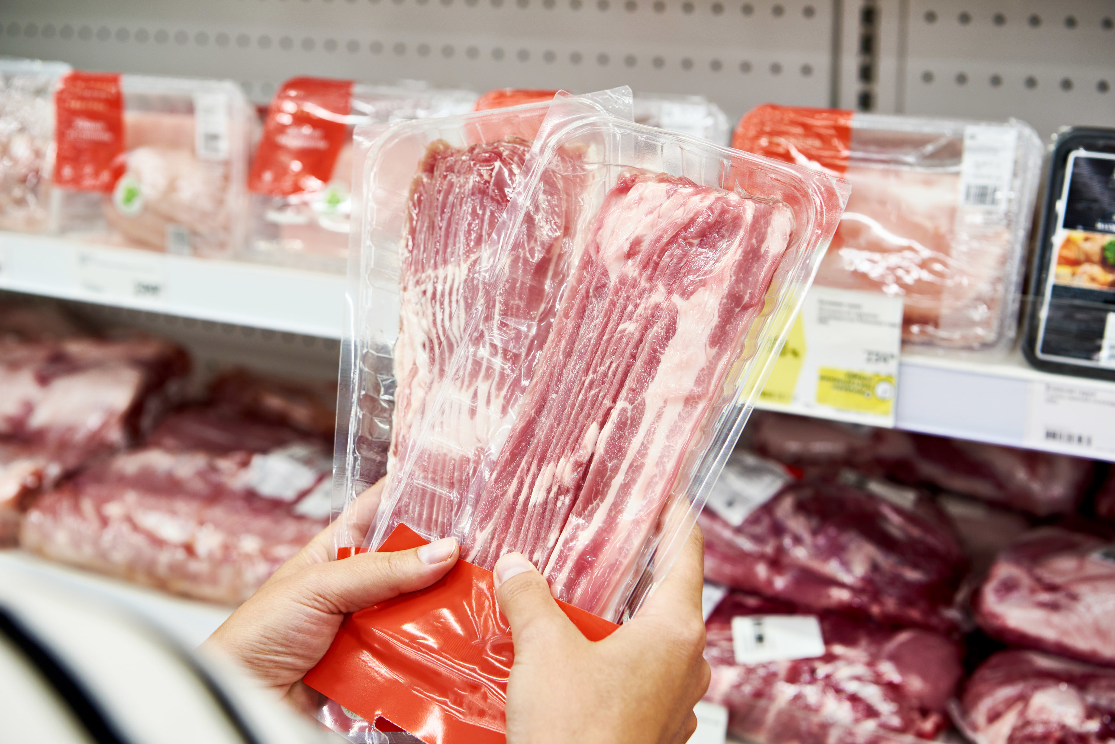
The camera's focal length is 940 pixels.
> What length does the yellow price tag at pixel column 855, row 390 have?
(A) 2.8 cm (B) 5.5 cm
B
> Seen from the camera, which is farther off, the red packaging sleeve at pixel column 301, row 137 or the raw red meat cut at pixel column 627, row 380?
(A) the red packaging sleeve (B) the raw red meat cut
A
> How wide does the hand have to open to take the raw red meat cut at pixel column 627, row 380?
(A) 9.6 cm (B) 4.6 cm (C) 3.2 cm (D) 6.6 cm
A
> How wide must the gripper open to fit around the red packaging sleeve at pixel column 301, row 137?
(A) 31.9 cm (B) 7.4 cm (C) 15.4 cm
B
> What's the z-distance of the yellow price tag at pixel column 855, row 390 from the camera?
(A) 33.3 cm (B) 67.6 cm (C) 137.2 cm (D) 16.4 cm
B
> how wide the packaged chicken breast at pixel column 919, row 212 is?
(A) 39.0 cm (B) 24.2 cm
B
